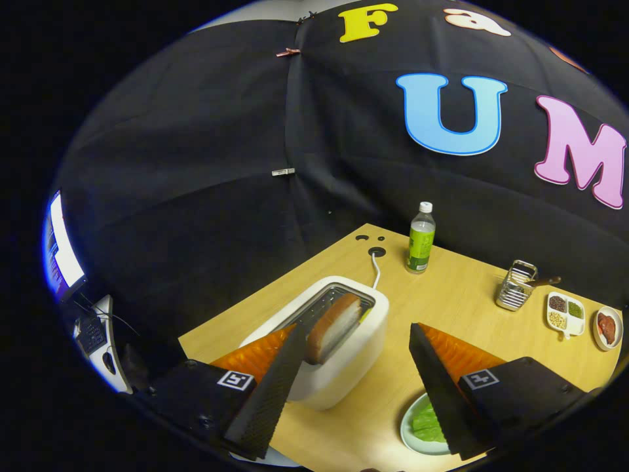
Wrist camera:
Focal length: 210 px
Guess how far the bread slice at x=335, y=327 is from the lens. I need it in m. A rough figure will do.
It's 0.19 m away.
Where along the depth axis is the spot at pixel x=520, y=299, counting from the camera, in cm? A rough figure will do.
Close to 30 cm.
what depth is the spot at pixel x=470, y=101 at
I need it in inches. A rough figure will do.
That's 14 in.
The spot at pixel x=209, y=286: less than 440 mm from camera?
No.
